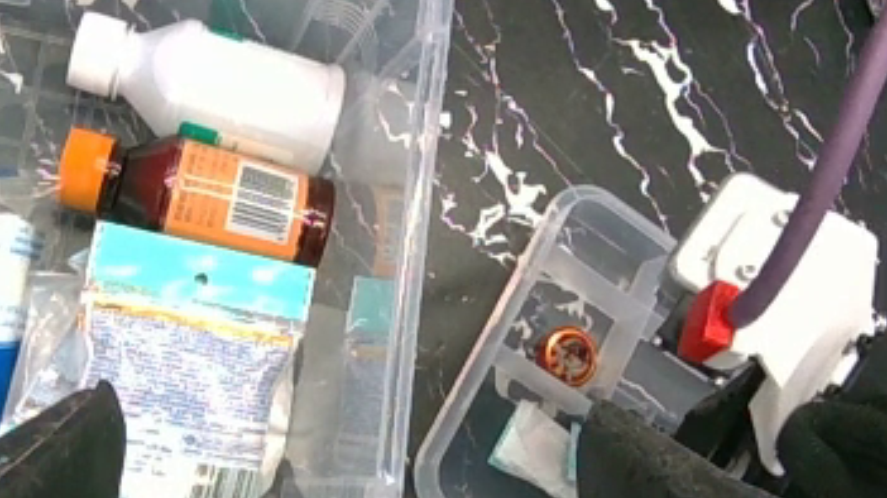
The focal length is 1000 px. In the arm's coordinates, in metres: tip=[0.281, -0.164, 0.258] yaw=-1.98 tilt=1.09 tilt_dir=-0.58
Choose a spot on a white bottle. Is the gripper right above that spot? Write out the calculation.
White bottle: pixel (269, 102)
Spot straight below the gripper: (173, 457)
Offset right in the picture ~ 0.029 m
Offset up in the picture ~ 0.129 m
Picture right, in the arm's axes = (cos(yaw), sin(yaw)) = (cos(-1.98), sin(-1.98)) = (-0.398, -0.917)
Picture up, in the arm's axes = (-sin(yaw), cos(yaw)) = (0.917, -0.398)
Move = offset right * picture right + offset up * picture up = 0.029 * (-0.398, -0.917) + 0.129 * (0.917, -0.398) = (0.107, -0.078) m
Goal = tip + move = (0.281, -0.164) + (0.107, -0.078) = (0.388, -0.242) m
Distance to move = sqrt(0.107**2 + (-0.078)**2) = 0.132 m
Lined up (within 0.02 m)? 0.132 >= 0.02, so no
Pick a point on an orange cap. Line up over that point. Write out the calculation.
Orange cap: pixel (84, 160)
Spot straight below the gripper: (173, 457)
Offset right in the picture ~ -0.035 m
Offset up in the picture ~ 0.104 m
Picture right, in the arm's axes = (cos(yaw), sin(yaw)) = (cos(-1.98), sin(-1.98)) = (-0.398, -0.917)
Picture up, in the arm's axes = (-sin(yaw), cos(yaw)) = (0.917, -0.398)
Move = offset right * picture right + offset up * picture up = -0.035 * (-0.398, -0.917) + 0.104 * (0.917, -0.398) = (0.109, -0.009) m
Goal = tip + move = (0.281, -0.164) + (0.109, -0.009) = (0.390, -0.173) m
Distance to move = sqrt(0.109**2 + (-0.009)**2) = 0.109 m
Lined up before moving (within 0.02 m)? 0.109 >= 0.02, so no
